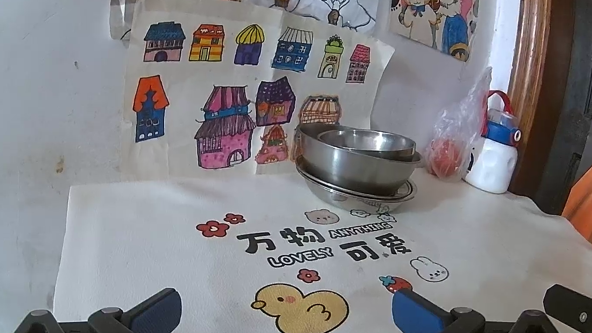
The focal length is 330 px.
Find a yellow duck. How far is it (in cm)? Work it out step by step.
Location: (301, 316)
Edge pixels: (251, 305), (345, 319)
Apparent size = sqrt((345 - 251)**2 + (319 - 305)**2) = 95 px
Actual size ~ 7.1 cm
Distance from the camera = focal length * actual size / apparent size = 330 * 7.1 / 95 = 24.7 cm
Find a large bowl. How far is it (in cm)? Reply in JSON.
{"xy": [345, 168], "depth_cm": 36.0}
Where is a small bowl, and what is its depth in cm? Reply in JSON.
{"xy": [362, 138], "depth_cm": 44.9}
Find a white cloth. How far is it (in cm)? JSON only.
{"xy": [133, 241], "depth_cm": 28.0}
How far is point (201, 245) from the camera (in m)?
0.293
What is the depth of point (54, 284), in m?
0.389
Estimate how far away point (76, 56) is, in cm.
28.6
